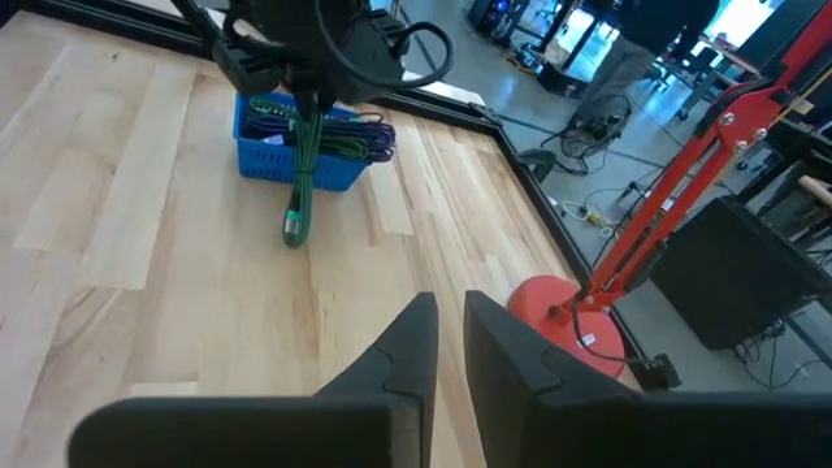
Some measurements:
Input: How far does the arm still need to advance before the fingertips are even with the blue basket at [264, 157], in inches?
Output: 14
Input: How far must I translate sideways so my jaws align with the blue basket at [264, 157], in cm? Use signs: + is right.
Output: -17
